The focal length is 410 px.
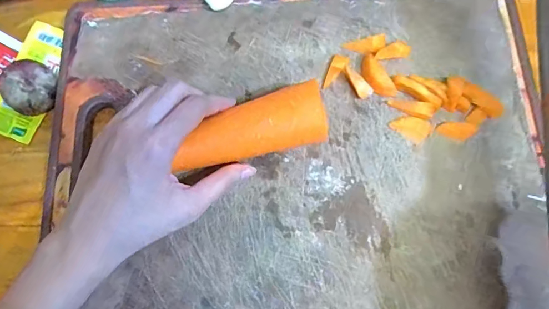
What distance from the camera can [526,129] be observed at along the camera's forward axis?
1.036ft

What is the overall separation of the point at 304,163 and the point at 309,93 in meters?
0.055

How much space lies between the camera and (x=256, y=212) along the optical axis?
0.296 metres

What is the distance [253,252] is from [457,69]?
0.209m

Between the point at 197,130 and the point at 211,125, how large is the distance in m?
0.010

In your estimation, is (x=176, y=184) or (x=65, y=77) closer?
(x=176, y=184)

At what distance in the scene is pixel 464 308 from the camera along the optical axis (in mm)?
279

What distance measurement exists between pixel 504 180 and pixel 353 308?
14.1 cm

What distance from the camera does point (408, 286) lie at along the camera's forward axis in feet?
0.924

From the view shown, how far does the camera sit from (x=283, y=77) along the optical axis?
13.00 inches

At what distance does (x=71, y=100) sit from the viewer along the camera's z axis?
0.318 metres

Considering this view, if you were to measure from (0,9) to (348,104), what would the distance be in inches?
12.97

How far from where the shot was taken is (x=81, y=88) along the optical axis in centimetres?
32.3

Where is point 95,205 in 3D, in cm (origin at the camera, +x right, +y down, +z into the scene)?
(-10.7, 3.1, 23.6)

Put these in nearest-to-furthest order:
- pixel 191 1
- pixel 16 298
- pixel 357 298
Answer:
pixel 16 298 < pixel 357 298 < pixel 191 1

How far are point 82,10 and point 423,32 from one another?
28.3 cm

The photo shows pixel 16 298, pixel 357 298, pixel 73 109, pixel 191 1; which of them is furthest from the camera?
pixel 191 1

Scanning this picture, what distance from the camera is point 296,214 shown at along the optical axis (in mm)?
296

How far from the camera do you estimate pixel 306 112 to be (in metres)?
0.279

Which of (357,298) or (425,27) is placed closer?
(357,298)

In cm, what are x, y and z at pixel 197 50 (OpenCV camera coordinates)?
(-6.5, -8.6, 33.9)

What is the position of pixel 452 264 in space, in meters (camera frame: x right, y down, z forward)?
(0.120, 0.075, 0.287)

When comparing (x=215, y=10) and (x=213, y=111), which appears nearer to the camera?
(x=213, y=111)
